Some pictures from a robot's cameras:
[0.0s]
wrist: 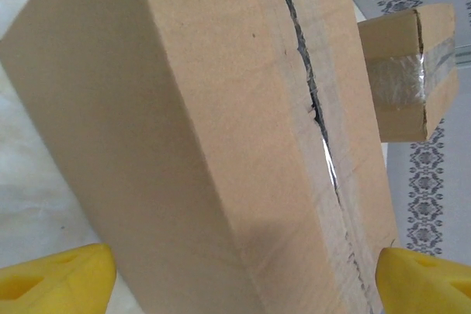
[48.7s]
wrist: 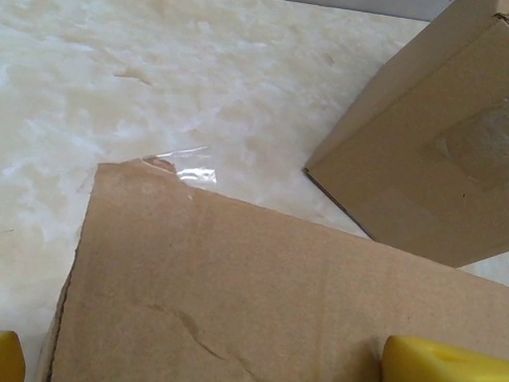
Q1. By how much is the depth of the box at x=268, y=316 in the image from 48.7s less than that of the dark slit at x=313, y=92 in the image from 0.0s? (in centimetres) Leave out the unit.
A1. 4.4

